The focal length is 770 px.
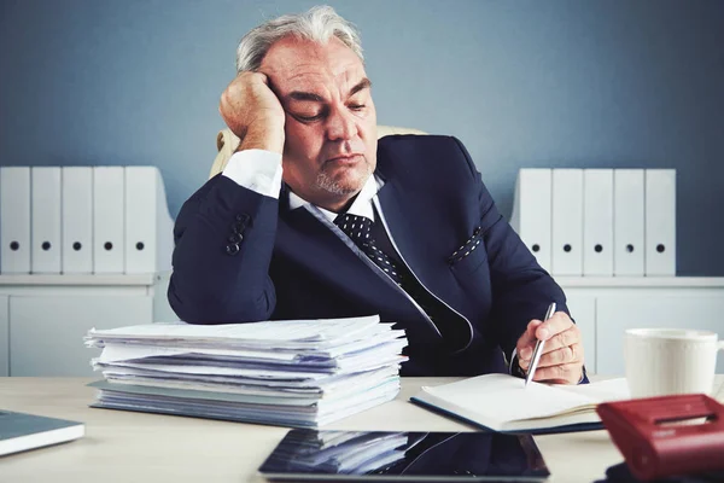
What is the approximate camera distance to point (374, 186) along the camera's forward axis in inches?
60.5

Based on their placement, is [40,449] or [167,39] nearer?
[40,449]

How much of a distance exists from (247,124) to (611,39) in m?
2.36

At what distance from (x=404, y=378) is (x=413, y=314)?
0.75 feet

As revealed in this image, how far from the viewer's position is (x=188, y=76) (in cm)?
327

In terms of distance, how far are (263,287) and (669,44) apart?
2.61m

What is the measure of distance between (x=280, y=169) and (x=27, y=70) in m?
2.48

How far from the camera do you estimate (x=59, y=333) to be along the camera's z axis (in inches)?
110

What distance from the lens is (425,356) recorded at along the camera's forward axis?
57.2 inches

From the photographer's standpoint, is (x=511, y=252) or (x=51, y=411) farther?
(x=511, y=252)

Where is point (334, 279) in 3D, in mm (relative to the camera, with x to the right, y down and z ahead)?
(-49, 69, 1387)

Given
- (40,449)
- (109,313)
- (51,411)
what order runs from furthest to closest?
(109,313) → (51,411) → (40,449)

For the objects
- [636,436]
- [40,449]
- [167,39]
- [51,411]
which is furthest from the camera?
[167,39]

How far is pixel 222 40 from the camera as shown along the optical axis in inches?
129

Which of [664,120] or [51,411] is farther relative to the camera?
[664,120]

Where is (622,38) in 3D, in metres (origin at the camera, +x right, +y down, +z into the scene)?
(1.10, -0.86, 3.24)

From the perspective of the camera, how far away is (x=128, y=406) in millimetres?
937

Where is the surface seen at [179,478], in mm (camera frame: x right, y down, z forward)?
(-156, 203, 657)

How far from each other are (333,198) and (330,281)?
18 cm

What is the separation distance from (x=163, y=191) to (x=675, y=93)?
7.12 ft

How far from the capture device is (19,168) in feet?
9.35

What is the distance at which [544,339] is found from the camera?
106 cm

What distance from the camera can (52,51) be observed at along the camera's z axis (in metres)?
3.26
